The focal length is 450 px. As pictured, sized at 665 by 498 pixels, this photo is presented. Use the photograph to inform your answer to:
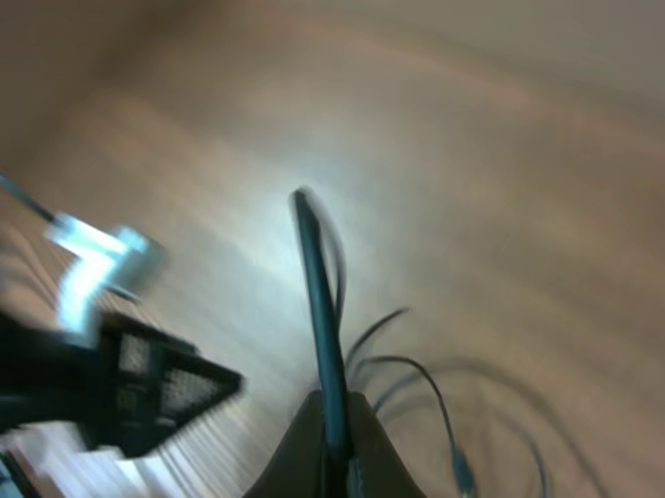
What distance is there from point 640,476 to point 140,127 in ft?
2.50

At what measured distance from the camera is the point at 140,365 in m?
0.27

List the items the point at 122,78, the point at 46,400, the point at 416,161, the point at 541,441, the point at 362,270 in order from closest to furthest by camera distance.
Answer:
the point at 46,400
the point at 541,441
the point at 362,270
the point at 416,161
the point at 122,78

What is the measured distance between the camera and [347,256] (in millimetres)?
532

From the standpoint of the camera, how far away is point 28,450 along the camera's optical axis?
0.53 m

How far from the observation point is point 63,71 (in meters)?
0.76

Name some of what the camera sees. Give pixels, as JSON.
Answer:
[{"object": "cable strand", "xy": [319, 311]}]

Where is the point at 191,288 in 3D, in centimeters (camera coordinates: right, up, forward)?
(-17.6, -5.0, 56.6)

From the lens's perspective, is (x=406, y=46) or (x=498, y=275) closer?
(x=498, y=275)

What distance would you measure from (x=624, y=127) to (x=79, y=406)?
59.3 centimetres

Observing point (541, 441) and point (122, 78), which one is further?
point (122, 78)

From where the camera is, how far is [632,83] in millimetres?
482

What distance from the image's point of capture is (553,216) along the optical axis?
490mm

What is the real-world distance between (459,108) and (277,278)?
1.045ft

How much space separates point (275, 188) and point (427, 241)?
215 mm

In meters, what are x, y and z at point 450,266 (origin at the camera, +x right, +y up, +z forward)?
(0.131, -0.019, 0.496)

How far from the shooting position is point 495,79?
583 millimetres

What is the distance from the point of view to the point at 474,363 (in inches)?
17.67
